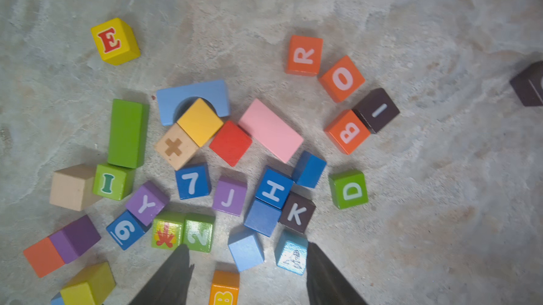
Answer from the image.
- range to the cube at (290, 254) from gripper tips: 12.4 cm
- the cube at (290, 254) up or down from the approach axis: down
